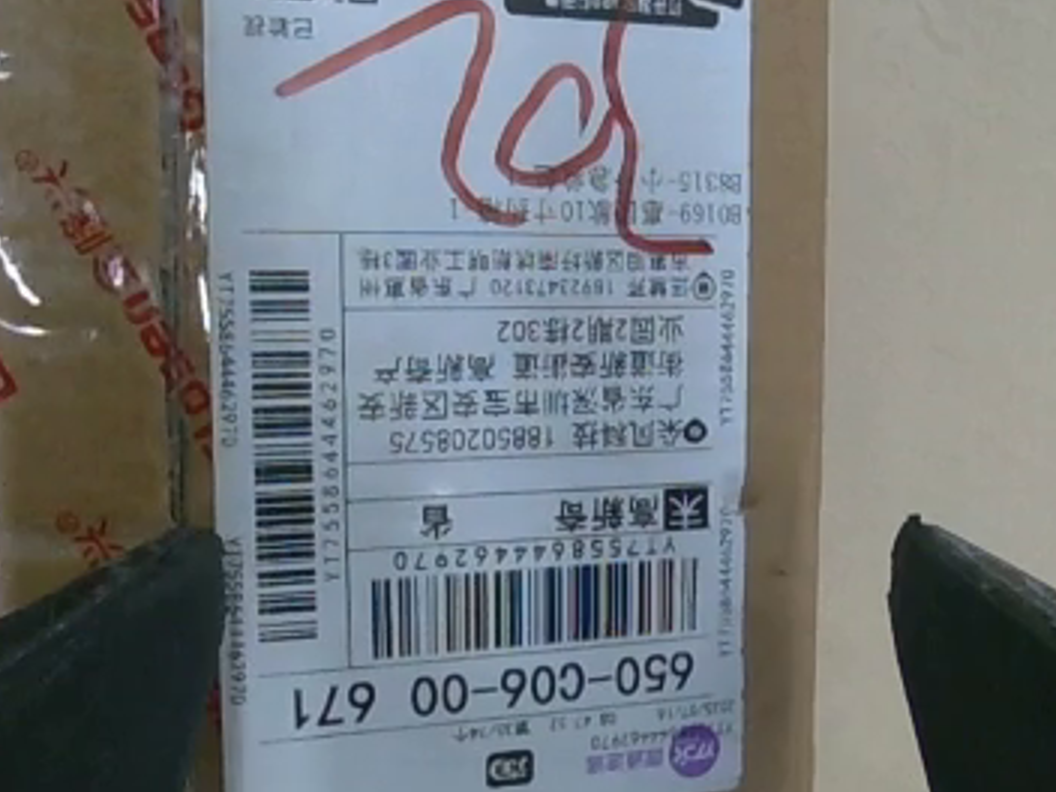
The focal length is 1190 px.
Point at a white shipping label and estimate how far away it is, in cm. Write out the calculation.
Position in the image: (481, 88)
Opposite edges: (217, 352), (745, 352)
Size in pixels = 745 - 217 = 528 px
Actual size ≈ 7.4 cm
Depth = focal length · actual size / size in pixels = 1190 · 7.4 / 528 = 16.7 cm
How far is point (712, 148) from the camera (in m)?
0.168
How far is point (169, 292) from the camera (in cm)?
14.6
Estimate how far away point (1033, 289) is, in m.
0.408
